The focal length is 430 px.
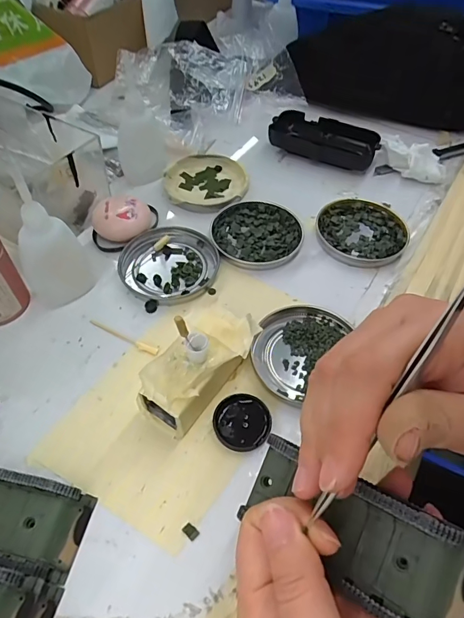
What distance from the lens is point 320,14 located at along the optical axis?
56.3cm

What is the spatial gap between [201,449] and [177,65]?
0.45 meters

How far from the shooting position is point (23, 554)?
215 millimetres

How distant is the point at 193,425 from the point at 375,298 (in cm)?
17.6

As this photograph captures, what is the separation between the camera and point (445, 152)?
0.46 m

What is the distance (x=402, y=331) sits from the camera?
0.508 ft

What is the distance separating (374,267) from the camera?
0.36m

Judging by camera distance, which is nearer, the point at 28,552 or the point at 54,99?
the point at 28,552

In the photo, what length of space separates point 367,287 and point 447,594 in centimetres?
22.3

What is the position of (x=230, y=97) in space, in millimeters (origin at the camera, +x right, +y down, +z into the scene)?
(-2, -247, 497)

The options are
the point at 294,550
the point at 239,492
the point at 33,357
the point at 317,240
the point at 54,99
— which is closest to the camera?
the point at 294,550

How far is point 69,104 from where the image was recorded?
486mm

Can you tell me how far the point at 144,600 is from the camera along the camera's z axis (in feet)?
0.71

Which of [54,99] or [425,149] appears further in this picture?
[54,99]

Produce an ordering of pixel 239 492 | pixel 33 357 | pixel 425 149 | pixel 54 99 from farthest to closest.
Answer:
1. pixel 54 99
2. pixel 425 149
3. pixel 33 357
4. pixel 239 492

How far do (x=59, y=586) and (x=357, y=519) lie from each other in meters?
0.15

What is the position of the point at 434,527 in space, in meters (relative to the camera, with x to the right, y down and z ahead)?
(0.078, 0.085, 0.165)

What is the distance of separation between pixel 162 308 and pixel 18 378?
10.9cm

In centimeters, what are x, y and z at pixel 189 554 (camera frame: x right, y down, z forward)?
(-2.3, 13.1, 22.8)

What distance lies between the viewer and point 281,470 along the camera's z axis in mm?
206

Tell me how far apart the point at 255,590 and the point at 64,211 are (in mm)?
308

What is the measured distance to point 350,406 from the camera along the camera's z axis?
0.15 metres

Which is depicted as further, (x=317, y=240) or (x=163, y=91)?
(x=163, y=91)
